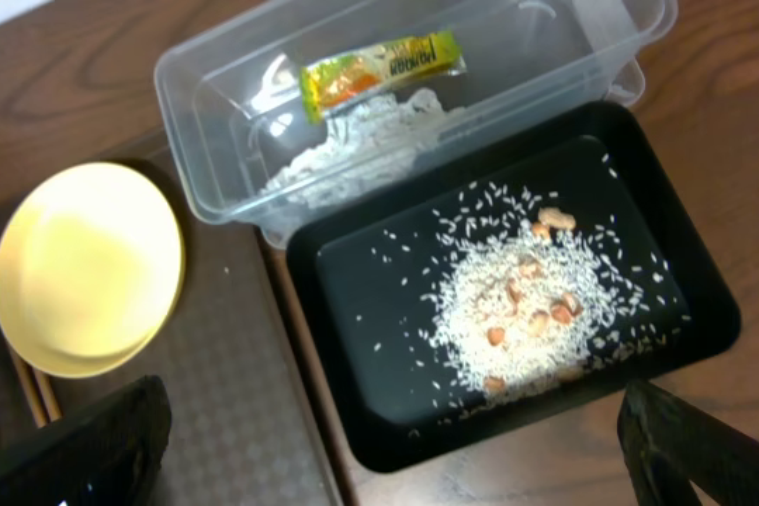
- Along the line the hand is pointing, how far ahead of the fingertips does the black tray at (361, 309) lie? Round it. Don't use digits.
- Twenty-four centimetres
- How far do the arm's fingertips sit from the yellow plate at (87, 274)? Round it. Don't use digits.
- Forty-two centimetres
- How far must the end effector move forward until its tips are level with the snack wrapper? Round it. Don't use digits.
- Thirty-two centimetres
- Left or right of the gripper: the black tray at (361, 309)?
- Left
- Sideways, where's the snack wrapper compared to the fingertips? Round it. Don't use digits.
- Two centimetres left
